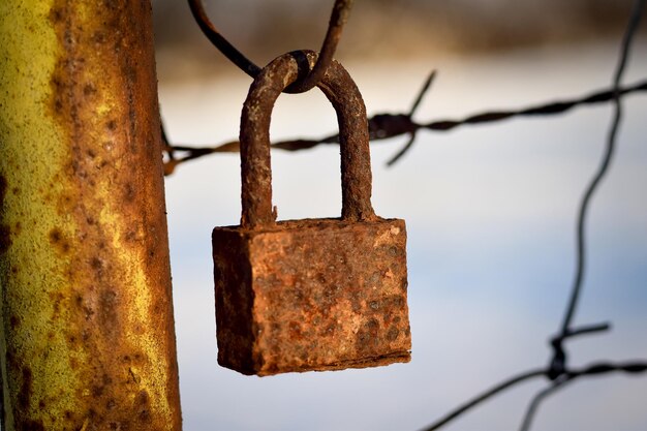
Input: What's the physical length of the rusty padlock (millimetres)?
Output: 65
Input: Can you tell me which is farther away, the wire barb seen at (411, 121) or the rusty padlock?
Output: wire barb
Input: length the wire barb seen at (411, 121) please
Answer in millimetres.
Output: 27
Input: Would the padlock shackle go between two walls 10 millimetres apart? (Y/N)
Output: N
Input: Quick one: is the rusty padlock under 90 millimetres wide? (Y/N)
Output: Y
